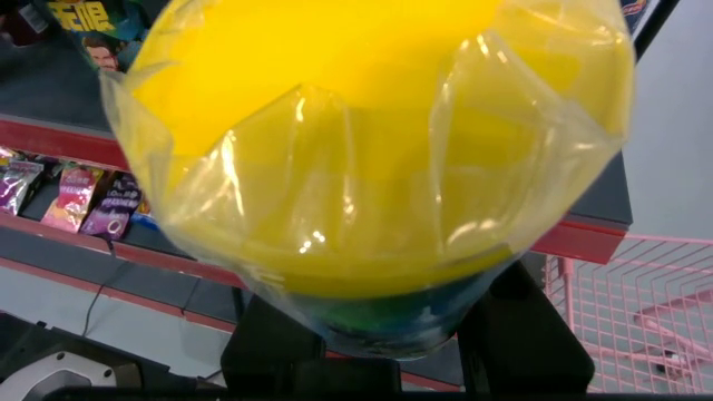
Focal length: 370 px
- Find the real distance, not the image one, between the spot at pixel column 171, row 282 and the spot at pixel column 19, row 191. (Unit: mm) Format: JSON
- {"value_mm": 469}
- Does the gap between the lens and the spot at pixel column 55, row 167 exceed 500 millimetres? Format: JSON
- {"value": true}
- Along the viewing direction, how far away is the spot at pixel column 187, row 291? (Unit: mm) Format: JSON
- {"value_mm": 1171}
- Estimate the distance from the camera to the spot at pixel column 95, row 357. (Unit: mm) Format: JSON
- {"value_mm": 433}
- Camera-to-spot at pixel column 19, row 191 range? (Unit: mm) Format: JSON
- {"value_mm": 900}
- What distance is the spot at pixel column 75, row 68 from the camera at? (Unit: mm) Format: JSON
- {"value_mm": 514}
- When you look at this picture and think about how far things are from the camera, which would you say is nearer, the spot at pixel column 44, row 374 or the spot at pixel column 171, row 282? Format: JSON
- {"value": "spot at pixel column 44, row 374"}
